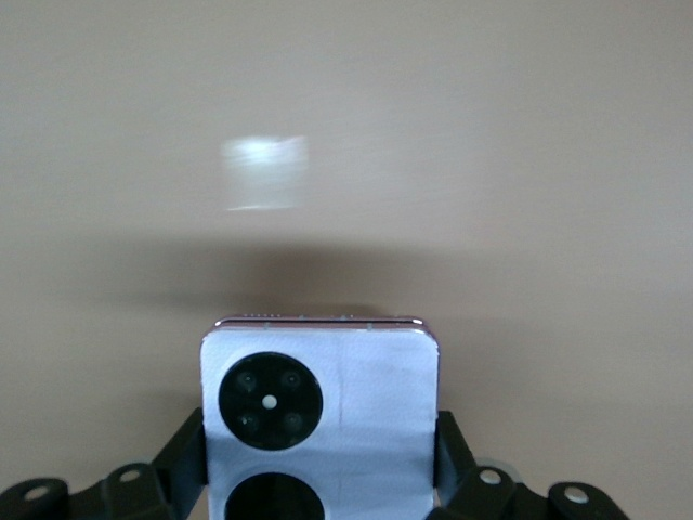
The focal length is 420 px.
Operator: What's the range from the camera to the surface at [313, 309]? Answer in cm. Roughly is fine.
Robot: around 19 cm
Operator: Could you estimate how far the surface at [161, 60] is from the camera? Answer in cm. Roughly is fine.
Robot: around 17 cm
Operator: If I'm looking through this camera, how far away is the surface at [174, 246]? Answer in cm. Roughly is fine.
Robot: around 18 cm
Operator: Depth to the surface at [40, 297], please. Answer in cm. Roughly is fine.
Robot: around 18 cm
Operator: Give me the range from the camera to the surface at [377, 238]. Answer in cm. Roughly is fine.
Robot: around 19 cm
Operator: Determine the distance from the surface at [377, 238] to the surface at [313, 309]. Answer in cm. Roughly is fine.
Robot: around 4 cm
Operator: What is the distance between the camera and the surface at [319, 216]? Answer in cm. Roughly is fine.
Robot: around 18 cm
